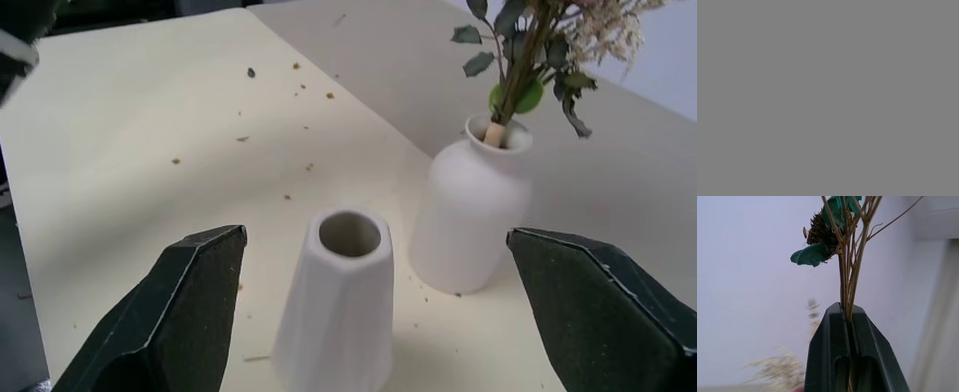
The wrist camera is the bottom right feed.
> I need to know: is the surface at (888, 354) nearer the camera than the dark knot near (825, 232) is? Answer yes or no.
yes
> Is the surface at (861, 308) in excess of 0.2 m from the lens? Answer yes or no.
no
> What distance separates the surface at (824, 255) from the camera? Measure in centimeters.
9.4
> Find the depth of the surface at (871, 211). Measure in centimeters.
8.7
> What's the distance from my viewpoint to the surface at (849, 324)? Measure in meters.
0.074
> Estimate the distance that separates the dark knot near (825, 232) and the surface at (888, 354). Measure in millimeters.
70
